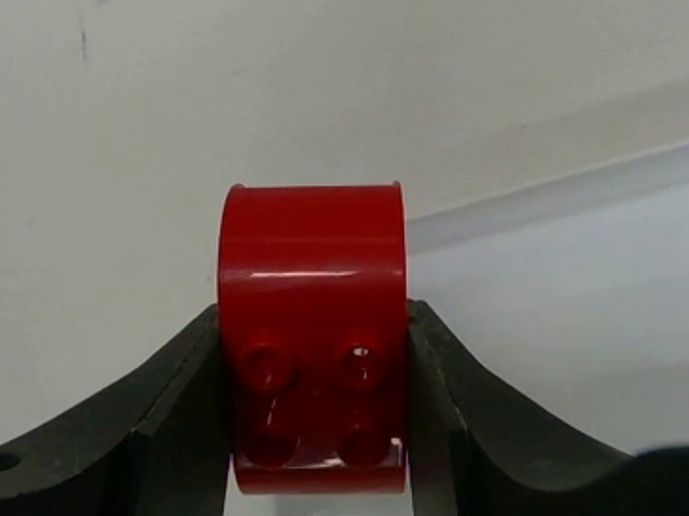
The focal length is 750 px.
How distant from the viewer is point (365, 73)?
26.9 cm

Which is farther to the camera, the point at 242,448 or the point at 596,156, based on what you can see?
the point at 596,156

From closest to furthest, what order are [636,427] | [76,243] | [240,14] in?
[636,427]
[240,14]
[76,243]

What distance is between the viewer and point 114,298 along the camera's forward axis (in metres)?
0.309

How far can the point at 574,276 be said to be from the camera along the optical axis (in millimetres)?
226

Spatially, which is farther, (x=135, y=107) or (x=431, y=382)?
(x=135, y=107)

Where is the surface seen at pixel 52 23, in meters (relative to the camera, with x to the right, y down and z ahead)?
(-0.138, -0.111, 0.348)

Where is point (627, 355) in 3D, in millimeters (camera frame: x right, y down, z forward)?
(81, 28, 216)

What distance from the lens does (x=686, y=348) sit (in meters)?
0.209

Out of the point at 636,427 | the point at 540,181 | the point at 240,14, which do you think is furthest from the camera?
the point at 240,14

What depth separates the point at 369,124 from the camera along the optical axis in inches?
10.46

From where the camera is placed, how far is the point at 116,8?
0.329 meters

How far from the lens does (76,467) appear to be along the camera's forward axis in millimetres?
73

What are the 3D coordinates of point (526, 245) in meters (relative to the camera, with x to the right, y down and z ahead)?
(0.057, -0.004, 0.233)

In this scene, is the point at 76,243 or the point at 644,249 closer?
the point at 644,249

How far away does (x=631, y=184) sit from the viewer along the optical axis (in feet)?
0.723

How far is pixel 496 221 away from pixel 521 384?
0.051 meters

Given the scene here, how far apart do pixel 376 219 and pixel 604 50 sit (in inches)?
5.42

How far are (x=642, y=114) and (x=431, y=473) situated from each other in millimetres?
167

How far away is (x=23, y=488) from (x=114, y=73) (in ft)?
0.954

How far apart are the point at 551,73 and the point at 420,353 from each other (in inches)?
6.07

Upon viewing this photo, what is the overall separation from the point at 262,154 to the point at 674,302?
153 mm

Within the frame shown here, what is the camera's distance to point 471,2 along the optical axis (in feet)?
0.831
